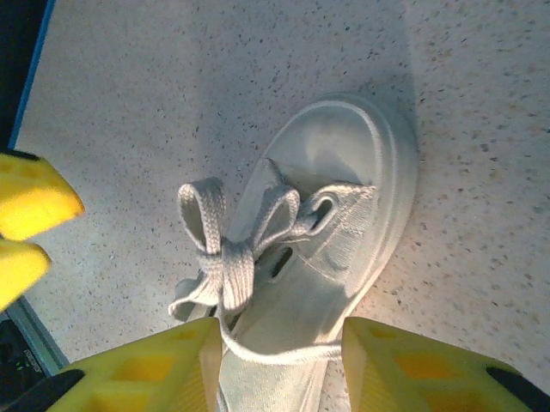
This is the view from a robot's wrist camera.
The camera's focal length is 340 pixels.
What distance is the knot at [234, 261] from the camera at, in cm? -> ~14.1 cm
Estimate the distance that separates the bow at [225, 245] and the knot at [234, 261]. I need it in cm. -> ~0.8 cm
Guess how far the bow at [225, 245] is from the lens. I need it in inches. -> ~5.5 in
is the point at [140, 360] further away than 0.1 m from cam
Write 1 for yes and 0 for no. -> 0
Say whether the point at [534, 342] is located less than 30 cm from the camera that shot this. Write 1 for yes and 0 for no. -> 1
